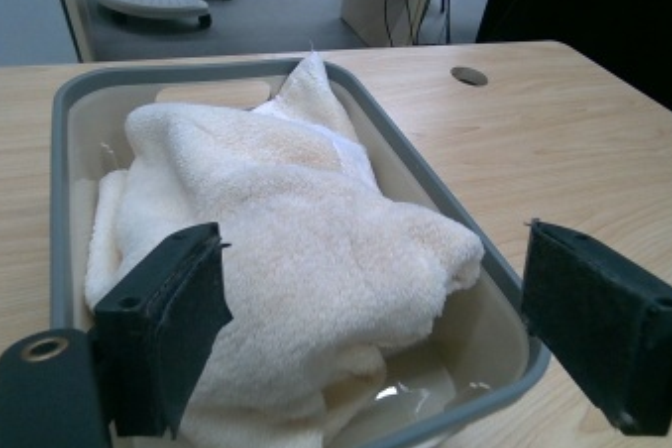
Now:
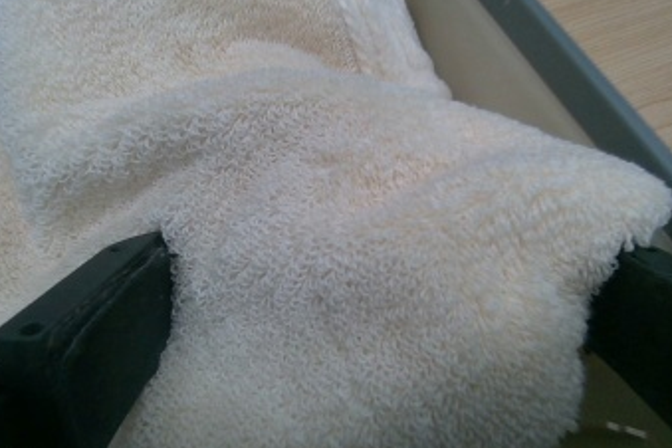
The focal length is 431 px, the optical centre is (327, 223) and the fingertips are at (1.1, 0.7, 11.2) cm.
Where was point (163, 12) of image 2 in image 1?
[258, 145]
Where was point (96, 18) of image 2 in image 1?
[228, 143]
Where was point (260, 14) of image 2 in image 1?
[301, 153]
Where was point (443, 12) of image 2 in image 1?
[386, 170]
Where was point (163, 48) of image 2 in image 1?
[256, 159]
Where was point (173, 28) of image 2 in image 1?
[261, 152]
